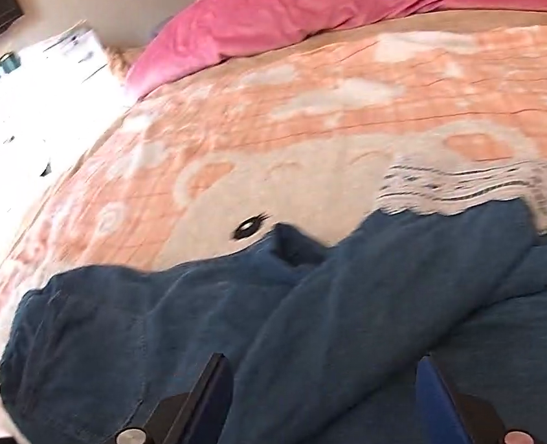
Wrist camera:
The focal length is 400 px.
* **pixel column 540, row 414 vs pixel column 59, row 9 closest:** pixel column 540, row 414
* **pixel column 173, row 6 observed depth:** 97.2 in
* **pixel column 267, row 36 camera depth:** 32.9 in
* **pixel column 120, row 18 z-depth:** 82.4 in
* **true distance pixel column 543, row 111 to pixel column 540, row 414:** 11.3 in
* **camera depth of pixel column 543, row 111:** 11.7 in
* **depth reading for pixel column 352, row 422:** 6.4 in
* **range pixel column 173, row 6 to pixel column 352, row 422:** 114.9 in
